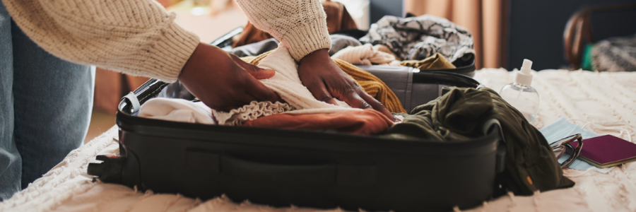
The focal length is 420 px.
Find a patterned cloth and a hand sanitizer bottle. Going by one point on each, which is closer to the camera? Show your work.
Patterned cloth: pixel (422, 37), depth ≈ 112.6 cm
Hand sanitizer bottle: pixel (522, 92), depth ≈ 83.6 cm
Comparison: 83.6 < 112.6
Closer to the camera: hand sanitizer bottle
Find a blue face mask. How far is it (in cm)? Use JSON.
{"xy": [567, 131], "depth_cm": 74.0}
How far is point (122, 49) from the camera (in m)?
0.500
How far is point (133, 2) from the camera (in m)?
0.503
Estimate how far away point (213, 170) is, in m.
0.499
